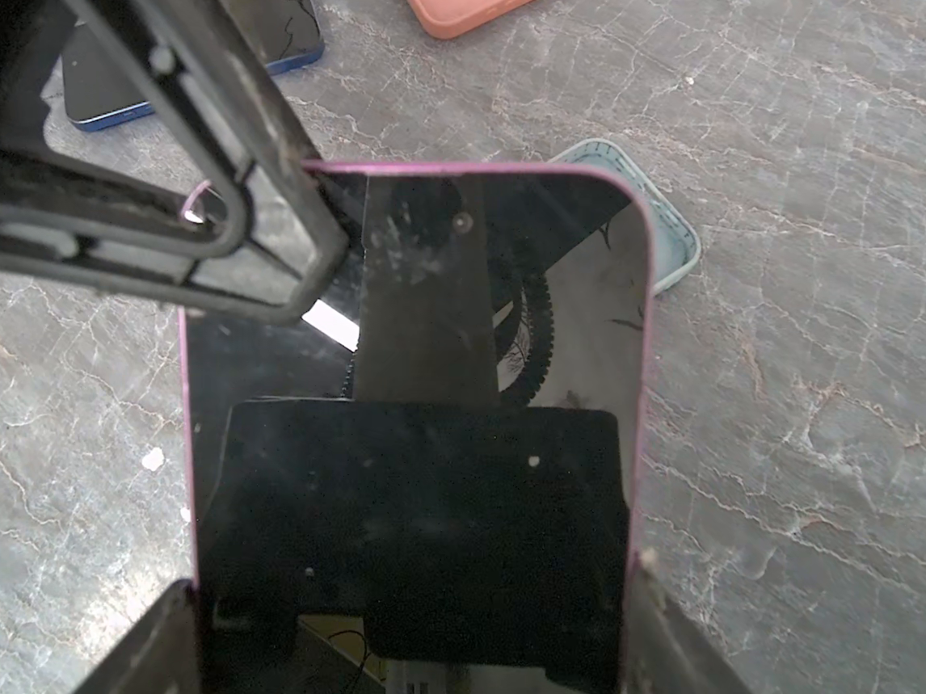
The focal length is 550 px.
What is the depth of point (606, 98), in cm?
27.9
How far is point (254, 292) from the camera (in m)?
0.081
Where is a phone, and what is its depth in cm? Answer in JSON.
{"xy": [413, 437], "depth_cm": 8.7}
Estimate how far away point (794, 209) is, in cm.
24.6
